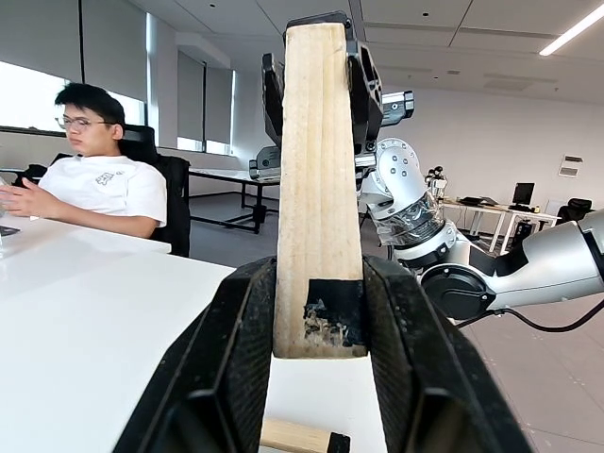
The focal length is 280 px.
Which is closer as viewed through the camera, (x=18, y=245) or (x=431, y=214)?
(x=431, y=214)

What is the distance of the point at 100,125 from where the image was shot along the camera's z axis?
38.12 inches

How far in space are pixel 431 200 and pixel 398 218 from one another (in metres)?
0.042

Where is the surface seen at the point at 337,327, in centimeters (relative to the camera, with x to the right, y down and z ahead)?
(0.7, 2.3, 8.0)

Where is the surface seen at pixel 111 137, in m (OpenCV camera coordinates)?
(-0.699, -0.377, 1.004)

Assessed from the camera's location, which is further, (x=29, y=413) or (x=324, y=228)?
(x=29, y=413)

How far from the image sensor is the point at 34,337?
15.63 inches

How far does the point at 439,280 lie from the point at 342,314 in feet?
0.872

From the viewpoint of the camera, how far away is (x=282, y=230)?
92 millimetres

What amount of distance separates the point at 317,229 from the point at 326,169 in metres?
0.024

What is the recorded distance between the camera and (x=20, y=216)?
2.997ft

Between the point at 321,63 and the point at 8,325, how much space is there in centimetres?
56.5

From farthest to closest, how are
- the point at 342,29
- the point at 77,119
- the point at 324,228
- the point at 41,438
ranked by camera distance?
the point at 77,119 > the point at 41,438 > the point at 342,29 > the point at 324,228

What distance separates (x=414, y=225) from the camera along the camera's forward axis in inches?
12.44

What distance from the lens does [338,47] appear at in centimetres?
13.0

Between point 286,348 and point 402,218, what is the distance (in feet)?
0.862

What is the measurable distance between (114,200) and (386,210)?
1.022 meters

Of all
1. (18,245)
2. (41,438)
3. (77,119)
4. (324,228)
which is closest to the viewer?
(324,228)

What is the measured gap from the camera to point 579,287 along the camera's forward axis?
0.898 feet

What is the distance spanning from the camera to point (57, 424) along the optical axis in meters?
0.281

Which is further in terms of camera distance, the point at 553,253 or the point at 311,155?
the point at 553,253

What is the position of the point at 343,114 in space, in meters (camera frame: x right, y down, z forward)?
(0.013, -0.051, 0.112)

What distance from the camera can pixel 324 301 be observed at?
8.2 cm
